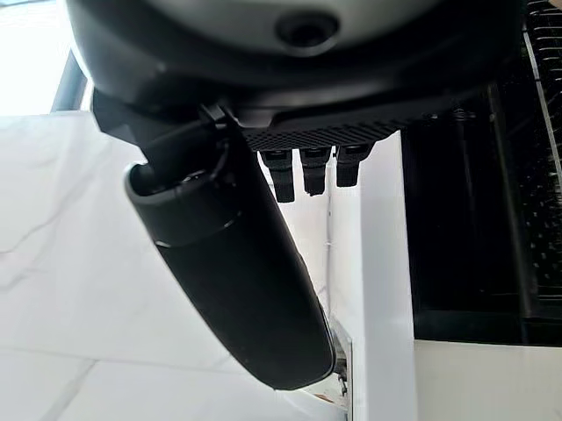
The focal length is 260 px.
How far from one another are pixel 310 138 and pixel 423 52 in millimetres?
33

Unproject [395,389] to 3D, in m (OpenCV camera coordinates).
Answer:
(0.102, 0.152, 0.234)

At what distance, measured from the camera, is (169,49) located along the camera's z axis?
0.150 ft

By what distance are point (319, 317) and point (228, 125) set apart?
0.071 metres

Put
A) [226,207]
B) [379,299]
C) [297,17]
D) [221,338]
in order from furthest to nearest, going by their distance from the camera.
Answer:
[379,299], [221,338], [226,207], [297,17]

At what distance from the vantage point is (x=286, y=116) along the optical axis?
57 mm

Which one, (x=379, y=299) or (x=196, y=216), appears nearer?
(x=196, y=216)

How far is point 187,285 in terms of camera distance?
71 mm

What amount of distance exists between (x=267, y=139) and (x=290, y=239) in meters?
0.031

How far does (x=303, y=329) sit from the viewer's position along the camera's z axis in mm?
87

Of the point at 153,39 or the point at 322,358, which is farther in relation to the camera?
the point at 322,358

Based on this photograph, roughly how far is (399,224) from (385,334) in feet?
0.360

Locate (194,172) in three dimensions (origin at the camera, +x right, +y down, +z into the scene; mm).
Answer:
(-20, -11, 61)

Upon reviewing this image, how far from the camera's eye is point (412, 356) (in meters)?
0.240

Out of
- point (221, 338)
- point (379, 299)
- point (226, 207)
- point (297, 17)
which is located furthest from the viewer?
point (379, 299)

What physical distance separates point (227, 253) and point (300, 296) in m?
0.030

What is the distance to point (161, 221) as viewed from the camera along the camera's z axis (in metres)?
0.061

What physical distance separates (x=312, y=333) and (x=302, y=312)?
1.2cm

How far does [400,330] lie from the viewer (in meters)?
0.247

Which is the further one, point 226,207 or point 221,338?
point 221,338

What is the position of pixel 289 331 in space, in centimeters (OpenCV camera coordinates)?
(0.3, 3.6, 8.4)

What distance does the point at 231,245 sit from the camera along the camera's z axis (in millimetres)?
67

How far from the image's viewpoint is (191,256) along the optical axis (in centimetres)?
6.6
